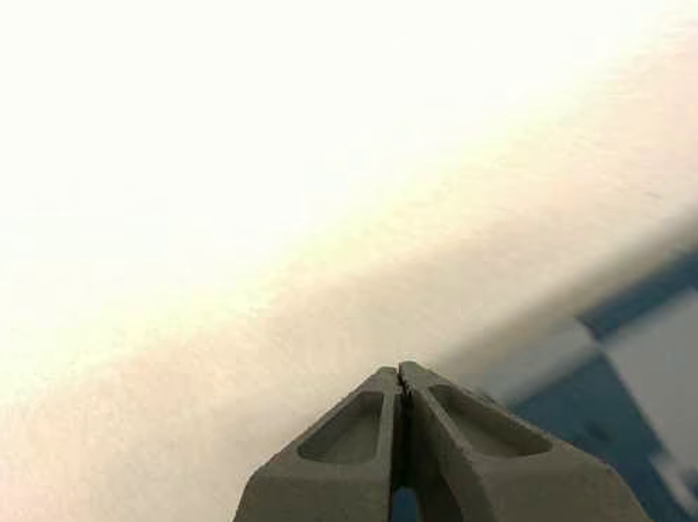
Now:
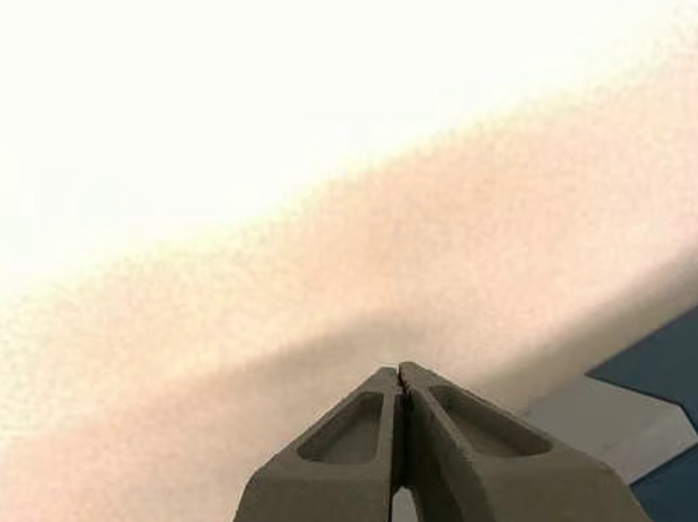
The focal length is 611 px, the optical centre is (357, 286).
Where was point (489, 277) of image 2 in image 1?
[450, 262]
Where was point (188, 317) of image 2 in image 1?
[197, 295]
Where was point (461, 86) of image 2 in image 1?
[427, 109]
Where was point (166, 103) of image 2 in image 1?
[187, 122]
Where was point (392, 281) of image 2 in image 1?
[369, 265]
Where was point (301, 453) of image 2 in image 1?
on the gripper
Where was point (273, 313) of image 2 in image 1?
[268, 291]
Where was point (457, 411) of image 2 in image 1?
on the gripper
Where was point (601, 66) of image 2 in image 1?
[542, 94]
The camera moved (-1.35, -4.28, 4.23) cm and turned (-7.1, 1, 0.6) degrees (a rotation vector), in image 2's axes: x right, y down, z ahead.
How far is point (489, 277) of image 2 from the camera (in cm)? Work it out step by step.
In image 1: (450, 262)
Lens distortion: small
Corrected for the turn = (450, 262) rotated by (7.1, -1, -0.6) degrees = (440, 185)
Disparity in y = 185 - 277 = -92 px
Pixels from centre = 185 - 286 = -101 px
Depth = (focal length * move down - pixels from centre * move ahead) / disparity = (611 * (-4.28) - (-101) * 4.23) / (-92) = (-2615.08 - (-427.23)) / (-92) = -2187.85 / (-92) = 23.8 cm
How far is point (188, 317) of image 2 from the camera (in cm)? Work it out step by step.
In image 1: (197, 295)
Lens distortion: small
Corrected for the turn = (197, 295) rotated by (7.1, -1, -0.6) degrees = (184, 221)
Disparity in y = 221 - 317 = -96 px
Pixels from centre = 221 - 286 = -65 px
Depth = (focal length * move down - pixels from centre * move ahead) / disparity = (611 * (-4.28) - (-65) * 4.23) / (-96) = (-2615.08 - (-274.95)) / (-96) = -2340.13 / (-96) = 24.4 cm
